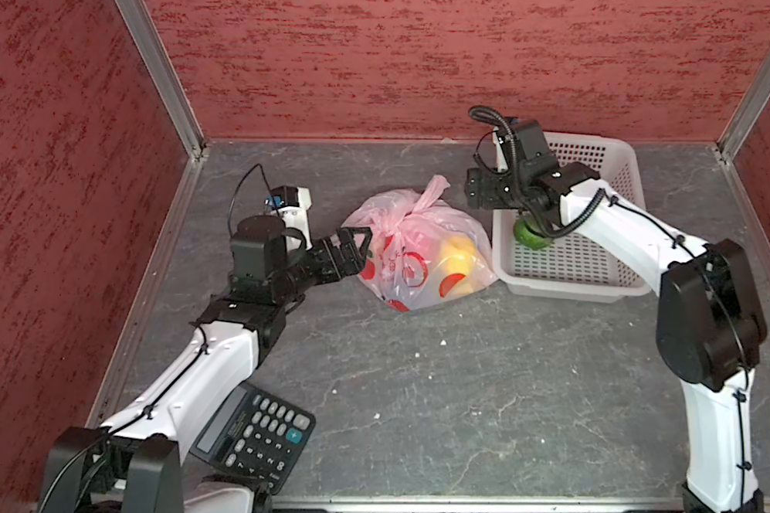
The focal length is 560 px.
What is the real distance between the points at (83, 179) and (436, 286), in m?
0.588
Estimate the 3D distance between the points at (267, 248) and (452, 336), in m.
0.405
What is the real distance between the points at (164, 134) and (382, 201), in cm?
51.4
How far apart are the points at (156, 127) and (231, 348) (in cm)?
71.2
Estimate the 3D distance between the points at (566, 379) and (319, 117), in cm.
73.5
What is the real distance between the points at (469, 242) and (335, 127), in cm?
46.9
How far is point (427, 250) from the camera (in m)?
0.944
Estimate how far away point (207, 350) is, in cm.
55.9
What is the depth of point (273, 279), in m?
0.671
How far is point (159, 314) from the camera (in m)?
0.980
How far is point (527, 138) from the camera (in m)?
0.764
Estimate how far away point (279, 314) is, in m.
0.663
